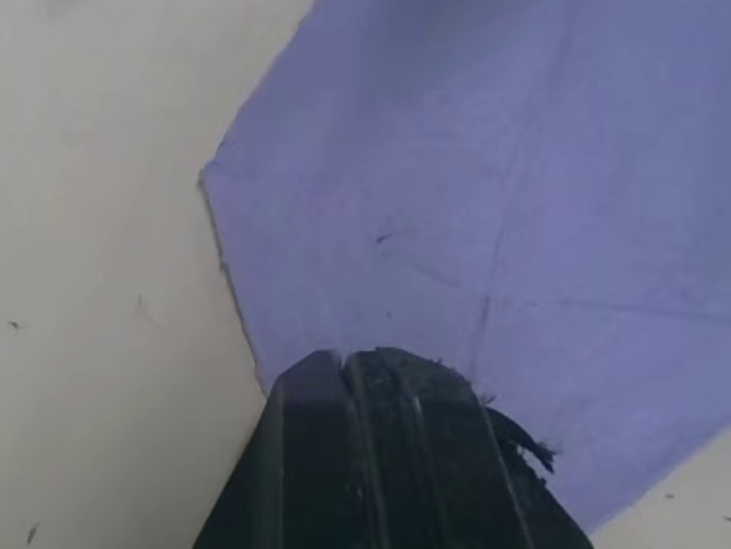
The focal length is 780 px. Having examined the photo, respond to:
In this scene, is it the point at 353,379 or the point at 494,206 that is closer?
the point at 353,379

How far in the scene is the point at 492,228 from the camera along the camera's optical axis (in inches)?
4.28

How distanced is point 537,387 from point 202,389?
4.2 centimetres

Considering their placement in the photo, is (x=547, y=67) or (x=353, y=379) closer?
(x=353, y=379)

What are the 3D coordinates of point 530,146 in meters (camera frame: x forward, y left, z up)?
(0.114, -0.023, 0.018)

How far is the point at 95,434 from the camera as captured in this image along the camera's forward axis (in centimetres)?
9.3

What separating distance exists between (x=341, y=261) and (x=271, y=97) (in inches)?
1.12

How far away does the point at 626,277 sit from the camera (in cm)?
10.6

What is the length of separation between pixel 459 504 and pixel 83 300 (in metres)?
0.06

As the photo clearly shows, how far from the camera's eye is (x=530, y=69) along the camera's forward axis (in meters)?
0.12

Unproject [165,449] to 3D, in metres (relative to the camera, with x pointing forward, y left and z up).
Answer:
(0.092, 0.025, -0.022)

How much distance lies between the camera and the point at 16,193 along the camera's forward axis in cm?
10.5

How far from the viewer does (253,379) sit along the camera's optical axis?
0.10m

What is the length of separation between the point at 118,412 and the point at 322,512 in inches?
1.65

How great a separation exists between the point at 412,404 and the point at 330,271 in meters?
0.04

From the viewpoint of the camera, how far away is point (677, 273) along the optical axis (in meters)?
0.11

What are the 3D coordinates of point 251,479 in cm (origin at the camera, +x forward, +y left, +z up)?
(6.9, 1.0, -1.9)

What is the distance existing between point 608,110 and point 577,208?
18 millimetres

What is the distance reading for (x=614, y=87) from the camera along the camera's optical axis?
4.70 inches

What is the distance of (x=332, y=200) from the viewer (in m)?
0.11

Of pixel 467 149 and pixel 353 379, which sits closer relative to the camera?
pixel 353 379
